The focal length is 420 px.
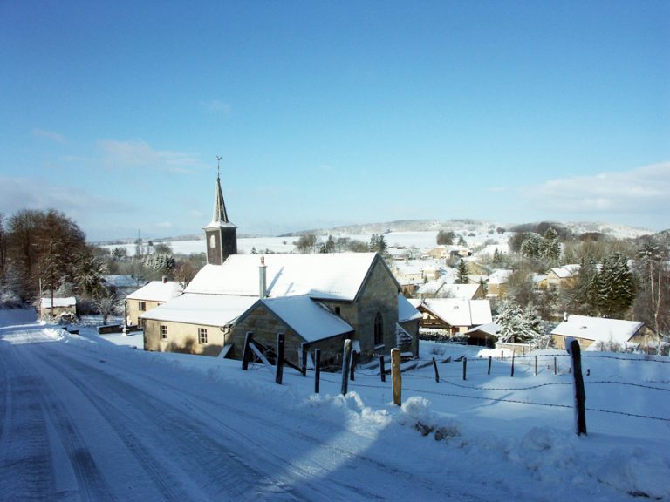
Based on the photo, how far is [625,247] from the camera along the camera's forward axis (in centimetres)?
7888

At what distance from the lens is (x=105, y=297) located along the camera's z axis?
179 ft

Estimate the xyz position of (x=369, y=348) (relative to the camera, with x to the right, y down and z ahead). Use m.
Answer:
(2.11, 5.95, 25.83)

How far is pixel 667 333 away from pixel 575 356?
135 ft

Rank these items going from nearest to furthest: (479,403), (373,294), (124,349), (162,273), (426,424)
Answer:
(426,424) → (479,403) → (124,349) → (373,294) → (162,273)

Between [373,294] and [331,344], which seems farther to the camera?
[373,294]

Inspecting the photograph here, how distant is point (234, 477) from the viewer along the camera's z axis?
17.5ft

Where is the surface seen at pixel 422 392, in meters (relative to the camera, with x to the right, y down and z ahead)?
(2.45, 3.96, 11.77)

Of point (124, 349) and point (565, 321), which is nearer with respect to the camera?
point (124, 349)

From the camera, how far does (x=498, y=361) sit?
2377 centimetres

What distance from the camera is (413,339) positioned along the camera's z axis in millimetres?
30500

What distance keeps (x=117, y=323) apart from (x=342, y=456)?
164ft

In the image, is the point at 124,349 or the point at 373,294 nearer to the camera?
the point at 124,349

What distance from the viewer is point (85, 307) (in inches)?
2052

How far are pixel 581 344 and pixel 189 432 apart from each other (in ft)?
134

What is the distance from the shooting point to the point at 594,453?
5.19m

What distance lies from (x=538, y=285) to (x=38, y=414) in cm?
7508

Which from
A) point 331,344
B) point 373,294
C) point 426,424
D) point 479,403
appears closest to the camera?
point 426,424

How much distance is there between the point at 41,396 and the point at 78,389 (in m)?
0.78

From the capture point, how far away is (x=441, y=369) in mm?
22797

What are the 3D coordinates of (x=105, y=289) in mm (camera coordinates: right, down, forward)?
(-30392, 5133, 55781)

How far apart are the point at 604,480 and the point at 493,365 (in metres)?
18.4

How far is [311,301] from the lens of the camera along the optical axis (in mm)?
25578
